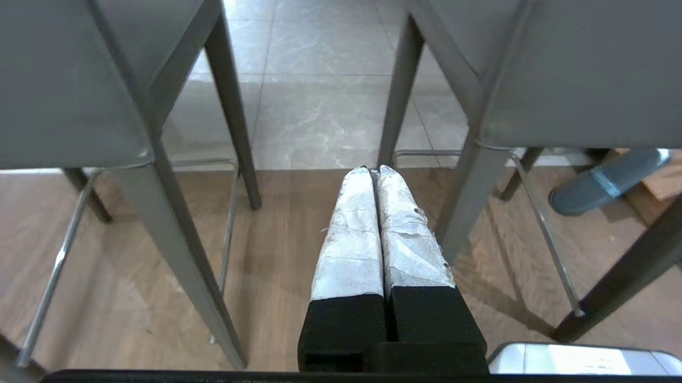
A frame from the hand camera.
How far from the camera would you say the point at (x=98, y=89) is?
about 0.242 meters
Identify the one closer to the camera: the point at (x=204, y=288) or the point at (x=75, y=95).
the point at (x=75, y=95)
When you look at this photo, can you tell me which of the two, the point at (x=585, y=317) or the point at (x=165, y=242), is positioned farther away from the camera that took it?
the point at (x=585, y=317)
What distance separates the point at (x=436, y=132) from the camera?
about 1.205 meters
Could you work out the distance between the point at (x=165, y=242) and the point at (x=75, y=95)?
about 0.180 meters
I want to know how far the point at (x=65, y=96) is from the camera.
about 0.241 meters
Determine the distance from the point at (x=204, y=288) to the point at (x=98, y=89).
about 0.283 meters
